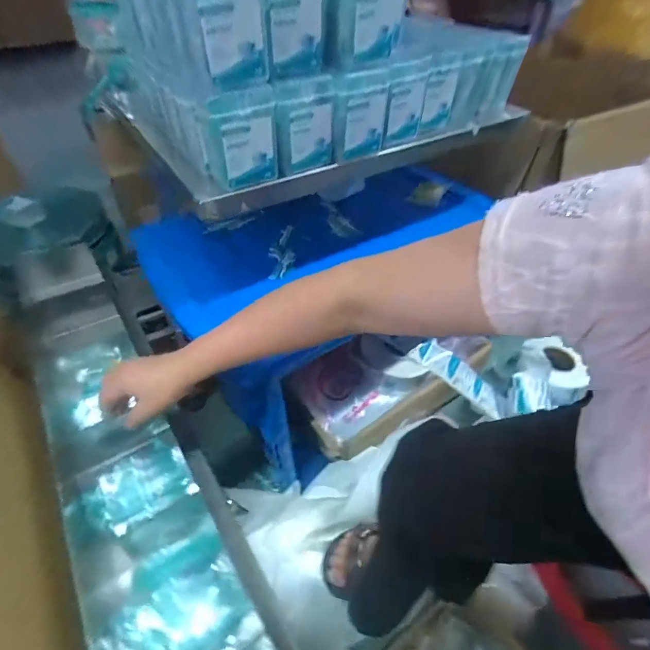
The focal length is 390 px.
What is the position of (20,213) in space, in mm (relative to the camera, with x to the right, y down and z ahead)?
(-844, -309, 1083)

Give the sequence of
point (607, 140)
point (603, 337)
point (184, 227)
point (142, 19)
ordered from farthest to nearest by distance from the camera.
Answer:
point (607, 140) → point (184, 227) → point (142, 19) → point (603, 337)

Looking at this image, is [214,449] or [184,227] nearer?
[184,227]

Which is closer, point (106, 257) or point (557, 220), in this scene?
point (557, 220)

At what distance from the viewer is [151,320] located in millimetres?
786

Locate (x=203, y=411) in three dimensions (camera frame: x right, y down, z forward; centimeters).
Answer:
(-27.4, 19.6, 88.3)

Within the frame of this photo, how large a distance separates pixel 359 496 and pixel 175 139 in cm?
67.4

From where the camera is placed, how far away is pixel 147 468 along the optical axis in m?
0.49

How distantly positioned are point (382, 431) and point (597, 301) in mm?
636

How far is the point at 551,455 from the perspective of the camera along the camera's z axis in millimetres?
415

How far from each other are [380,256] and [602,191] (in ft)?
0.57

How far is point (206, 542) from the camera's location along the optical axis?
43.1cm

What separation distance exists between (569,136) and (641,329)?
2.735 ft

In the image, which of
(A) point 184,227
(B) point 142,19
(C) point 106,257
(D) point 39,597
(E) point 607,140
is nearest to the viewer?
(D) point 39,597

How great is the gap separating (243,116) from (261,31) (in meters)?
0.08

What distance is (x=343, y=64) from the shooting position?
1.496ft

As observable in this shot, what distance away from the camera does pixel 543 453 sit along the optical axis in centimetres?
41.7

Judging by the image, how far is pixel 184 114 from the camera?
1.553ft

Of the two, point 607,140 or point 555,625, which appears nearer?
point 555,625

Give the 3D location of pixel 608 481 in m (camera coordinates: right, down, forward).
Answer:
(0.198, 0.110, 0.274)

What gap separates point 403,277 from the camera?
337 mm

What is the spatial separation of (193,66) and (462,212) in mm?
610

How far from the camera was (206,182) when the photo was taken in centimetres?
49.9
